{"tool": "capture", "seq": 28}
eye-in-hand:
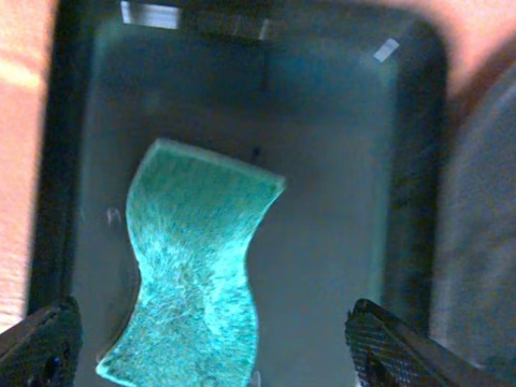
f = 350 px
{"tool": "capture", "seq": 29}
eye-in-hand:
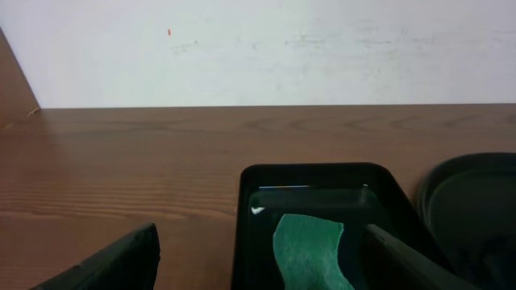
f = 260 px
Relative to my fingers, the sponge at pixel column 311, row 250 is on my right.
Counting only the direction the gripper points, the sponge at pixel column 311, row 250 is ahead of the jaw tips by 0.105 m.
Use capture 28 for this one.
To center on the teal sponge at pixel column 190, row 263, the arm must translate left.
